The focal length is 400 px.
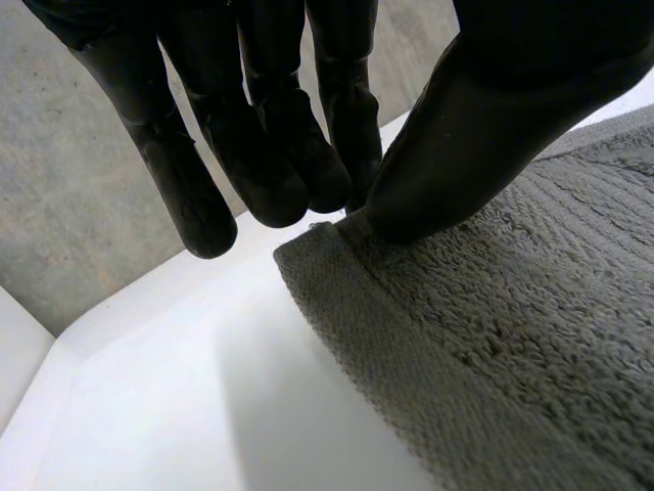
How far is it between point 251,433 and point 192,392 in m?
0.069

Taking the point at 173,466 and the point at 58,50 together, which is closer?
the point at 173,466

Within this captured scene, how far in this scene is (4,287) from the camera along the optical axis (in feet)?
1.512

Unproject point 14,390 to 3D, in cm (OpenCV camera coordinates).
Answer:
(-29.0, 13.1, 36.9)

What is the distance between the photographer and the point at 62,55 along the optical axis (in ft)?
1.384

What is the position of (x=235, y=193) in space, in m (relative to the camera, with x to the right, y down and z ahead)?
(-0.120, -0.071, 0.520)

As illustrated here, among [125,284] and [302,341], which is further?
[125,284]

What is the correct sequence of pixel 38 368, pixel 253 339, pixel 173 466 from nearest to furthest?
pixel 173 466 < pixel 253 339 < pixel 38 368

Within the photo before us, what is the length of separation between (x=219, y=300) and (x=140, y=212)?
0.225m

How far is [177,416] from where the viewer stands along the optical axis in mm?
230

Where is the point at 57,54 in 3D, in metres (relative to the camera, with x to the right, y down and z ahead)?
(-0.285, -0.205, 0.420)

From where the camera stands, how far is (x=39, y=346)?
0.437 metres

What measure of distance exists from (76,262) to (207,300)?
242 millimetres

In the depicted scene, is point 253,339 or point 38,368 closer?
point 253,339

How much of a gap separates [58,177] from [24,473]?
31.4 cm

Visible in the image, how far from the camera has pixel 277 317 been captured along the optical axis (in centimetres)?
26.8

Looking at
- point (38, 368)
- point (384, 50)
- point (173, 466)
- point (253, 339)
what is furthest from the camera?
point (384, 50)

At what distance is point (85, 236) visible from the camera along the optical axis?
475mm

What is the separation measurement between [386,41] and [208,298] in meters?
0.415

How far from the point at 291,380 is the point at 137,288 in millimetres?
335

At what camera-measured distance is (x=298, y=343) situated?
23.4 centimetres

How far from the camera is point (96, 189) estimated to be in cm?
46.6

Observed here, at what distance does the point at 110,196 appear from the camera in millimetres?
473
